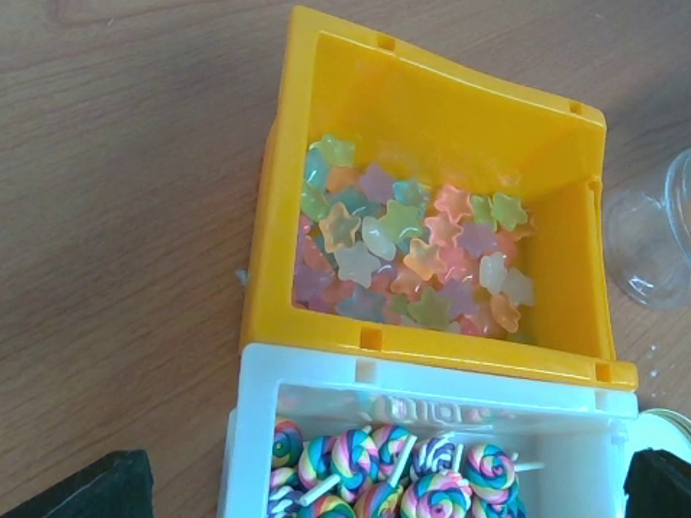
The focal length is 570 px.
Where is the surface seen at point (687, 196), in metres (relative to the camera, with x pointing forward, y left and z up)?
(0.369, -0.232, 0.043)

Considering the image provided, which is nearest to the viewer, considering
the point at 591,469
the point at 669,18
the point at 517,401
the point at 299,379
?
the point at 299,379

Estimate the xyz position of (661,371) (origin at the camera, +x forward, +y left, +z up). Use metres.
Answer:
(0.309, -0.181, -0.064)

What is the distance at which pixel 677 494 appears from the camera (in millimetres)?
74

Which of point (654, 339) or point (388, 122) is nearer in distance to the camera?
point (388, 122)

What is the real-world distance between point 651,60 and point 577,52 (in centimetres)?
7.5

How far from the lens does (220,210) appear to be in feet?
0.817

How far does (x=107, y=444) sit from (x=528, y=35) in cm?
33.1

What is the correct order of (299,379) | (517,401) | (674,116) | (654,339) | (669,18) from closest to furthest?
(299,379)
(517,401)
(654,339)
(674,116)
(669,18)

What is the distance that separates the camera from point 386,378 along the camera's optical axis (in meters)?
0.165

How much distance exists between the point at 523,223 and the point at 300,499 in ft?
0.577

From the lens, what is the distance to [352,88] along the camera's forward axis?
22.5 centimetres

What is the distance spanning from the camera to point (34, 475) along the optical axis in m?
0.194

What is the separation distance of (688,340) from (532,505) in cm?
15.7

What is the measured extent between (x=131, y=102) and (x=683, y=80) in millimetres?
386

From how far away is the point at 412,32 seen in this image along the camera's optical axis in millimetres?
325

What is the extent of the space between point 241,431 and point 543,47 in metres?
0.323

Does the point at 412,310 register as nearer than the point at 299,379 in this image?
No

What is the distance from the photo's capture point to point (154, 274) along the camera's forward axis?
0.230 m

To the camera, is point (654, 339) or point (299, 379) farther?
point (654, 339)

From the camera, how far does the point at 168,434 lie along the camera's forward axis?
0.697ft

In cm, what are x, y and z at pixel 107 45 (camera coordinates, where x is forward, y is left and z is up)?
(25.6, 10.3, 9.3)

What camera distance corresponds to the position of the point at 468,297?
265 millimetres
